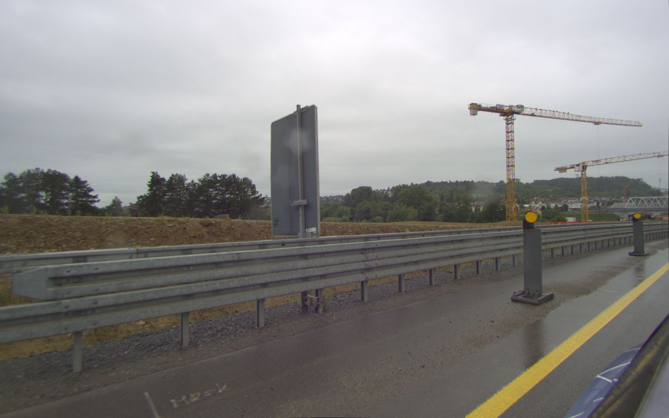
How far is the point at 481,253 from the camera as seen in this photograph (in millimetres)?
8283

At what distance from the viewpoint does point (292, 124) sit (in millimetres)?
5885

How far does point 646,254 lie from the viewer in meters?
12.1

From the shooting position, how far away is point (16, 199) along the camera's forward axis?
75055 mm

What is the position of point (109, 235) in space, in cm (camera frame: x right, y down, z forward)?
(-634, 84, 996)

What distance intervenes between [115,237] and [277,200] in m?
6.62

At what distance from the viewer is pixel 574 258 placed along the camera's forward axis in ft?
36.2

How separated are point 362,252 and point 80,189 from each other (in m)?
93.7

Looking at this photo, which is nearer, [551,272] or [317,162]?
[317,162]

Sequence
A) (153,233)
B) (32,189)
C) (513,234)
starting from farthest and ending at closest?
(32,189), (153,233), (513,234)

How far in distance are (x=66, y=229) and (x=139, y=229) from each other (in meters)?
1.81

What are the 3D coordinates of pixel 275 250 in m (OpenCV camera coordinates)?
(-0.74, 0.59, 4.63)

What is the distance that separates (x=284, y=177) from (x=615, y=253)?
12614mm

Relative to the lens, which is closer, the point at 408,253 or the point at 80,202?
the point at 408,253

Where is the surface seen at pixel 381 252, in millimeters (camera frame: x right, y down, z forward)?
(875, 786, 5956)

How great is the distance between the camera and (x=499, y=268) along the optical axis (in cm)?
913

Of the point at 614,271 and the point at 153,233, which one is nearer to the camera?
the point at 614,271

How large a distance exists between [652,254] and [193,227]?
15843 mm

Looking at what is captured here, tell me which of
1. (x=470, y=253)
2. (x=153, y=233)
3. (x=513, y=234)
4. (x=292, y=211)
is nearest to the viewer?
(x=292, y=211)

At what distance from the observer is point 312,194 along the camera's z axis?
5473 millimetres

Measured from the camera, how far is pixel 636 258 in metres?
11.0

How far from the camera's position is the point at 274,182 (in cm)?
620

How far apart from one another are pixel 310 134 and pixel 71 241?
8.19 meters
